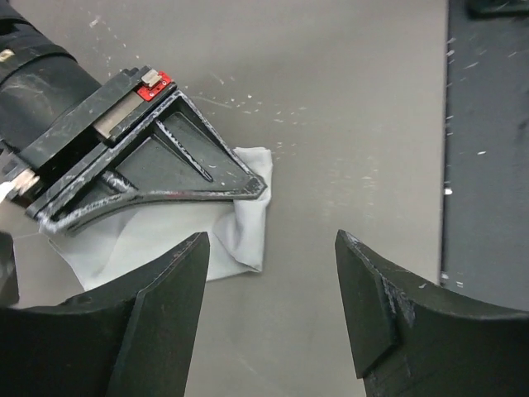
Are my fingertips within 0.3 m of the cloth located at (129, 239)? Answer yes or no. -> Yes
